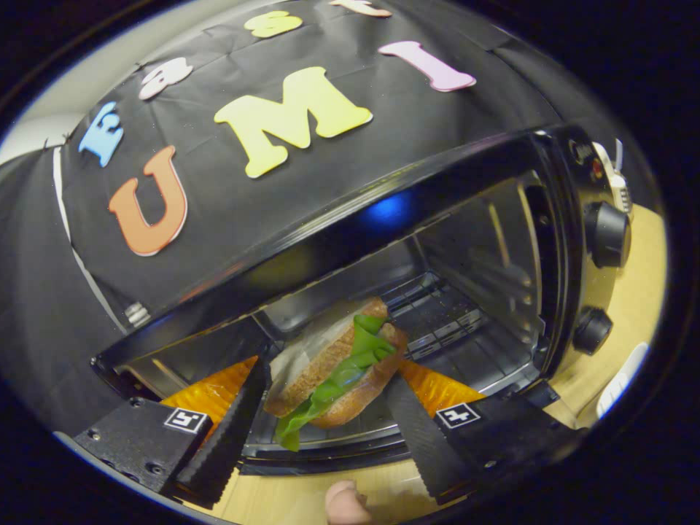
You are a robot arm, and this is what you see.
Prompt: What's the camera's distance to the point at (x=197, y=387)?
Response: 82 mm.

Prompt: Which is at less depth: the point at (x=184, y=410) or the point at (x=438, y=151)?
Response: The point at (x=184, y=410).

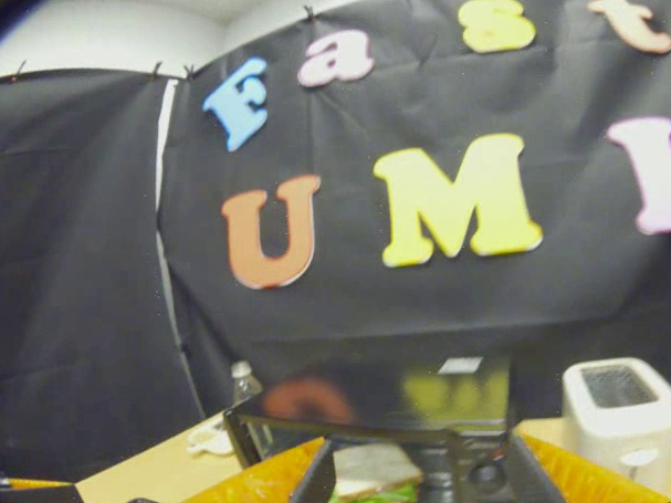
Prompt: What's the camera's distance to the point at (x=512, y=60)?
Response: 689 mm.

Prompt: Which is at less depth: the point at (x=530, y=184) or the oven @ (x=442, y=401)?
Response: The oven @ (x=442, y=401).

